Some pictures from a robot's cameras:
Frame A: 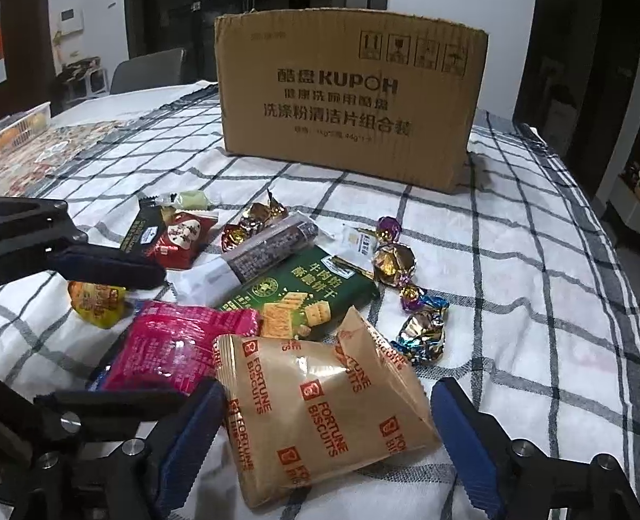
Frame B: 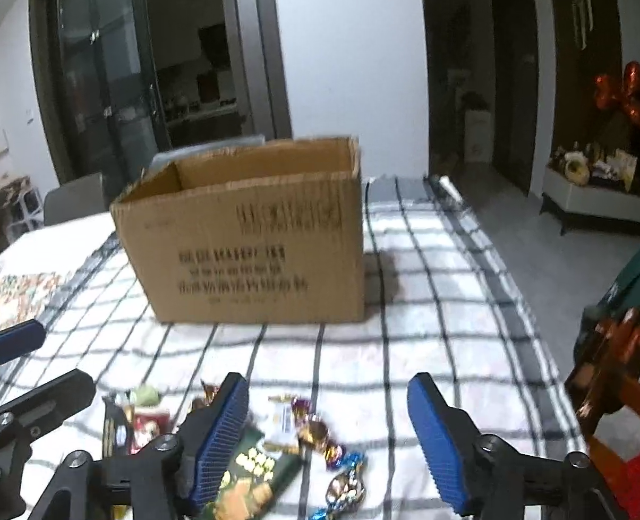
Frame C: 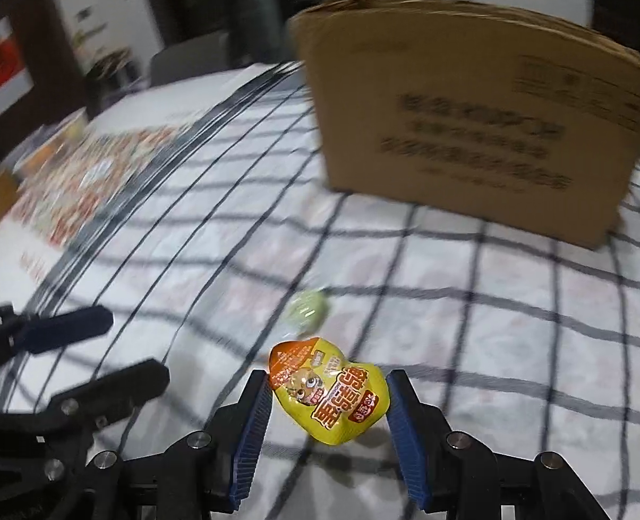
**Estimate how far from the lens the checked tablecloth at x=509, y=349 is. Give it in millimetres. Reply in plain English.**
I'd say 159 mm.

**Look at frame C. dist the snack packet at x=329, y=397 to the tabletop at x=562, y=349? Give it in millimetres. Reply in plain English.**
That's roughly 148 mm.

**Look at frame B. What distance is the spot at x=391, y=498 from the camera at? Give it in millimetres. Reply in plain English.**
Roughly 164 mm.

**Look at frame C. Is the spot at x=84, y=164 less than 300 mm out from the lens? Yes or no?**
no

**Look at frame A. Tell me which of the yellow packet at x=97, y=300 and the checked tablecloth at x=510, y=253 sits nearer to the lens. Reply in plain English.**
The yellow packet sits closer.

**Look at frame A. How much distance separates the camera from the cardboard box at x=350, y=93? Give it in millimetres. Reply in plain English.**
Approximately 243 mm.

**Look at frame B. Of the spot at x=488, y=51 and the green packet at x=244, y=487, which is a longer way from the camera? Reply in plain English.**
The spot at x=488, y=51 is further.

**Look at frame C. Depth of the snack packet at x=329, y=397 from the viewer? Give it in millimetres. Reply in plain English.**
Somewhere near 105 mm.

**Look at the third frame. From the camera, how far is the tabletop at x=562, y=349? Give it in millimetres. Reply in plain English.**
It's roughly 150 mm from the lens.

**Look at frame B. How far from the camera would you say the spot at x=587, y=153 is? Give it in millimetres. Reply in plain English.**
Around 1674 mm.

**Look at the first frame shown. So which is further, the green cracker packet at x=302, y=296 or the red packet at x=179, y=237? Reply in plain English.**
Farther: the red packet

